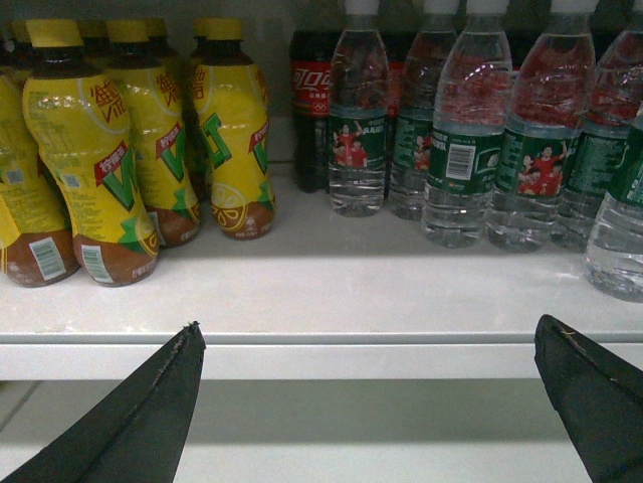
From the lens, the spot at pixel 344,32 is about 15.5 inches away.
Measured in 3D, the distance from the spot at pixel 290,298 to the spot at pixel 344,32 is 10.4 inches.
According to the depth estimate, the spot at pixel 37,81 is 10.6 inches from the camera.
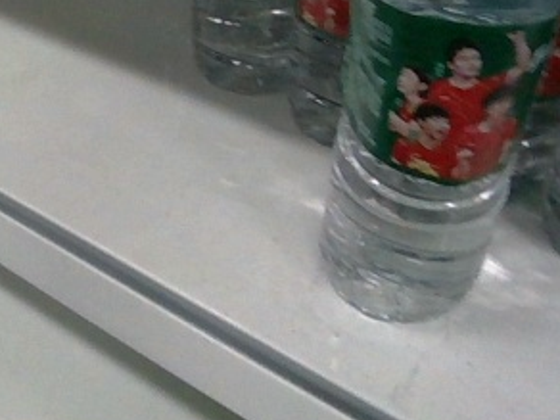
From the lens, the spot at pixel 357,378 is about 11.2 inches away.
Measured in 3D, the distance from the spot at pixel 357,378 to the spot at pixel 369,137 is 3.7 inches.
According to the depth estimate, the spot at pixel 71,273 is 12.9 inches from the camera.
